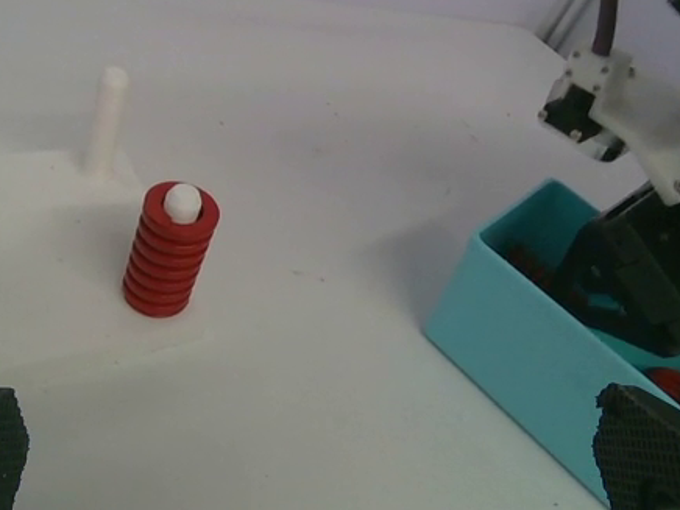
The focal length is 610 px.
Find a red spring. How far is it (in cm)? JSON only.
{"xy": [167, 251], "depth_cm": 23.4}
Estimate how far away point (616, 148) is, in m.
0.271
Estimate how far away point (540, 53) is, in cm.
74.1
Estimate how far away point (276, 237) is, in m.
0.339
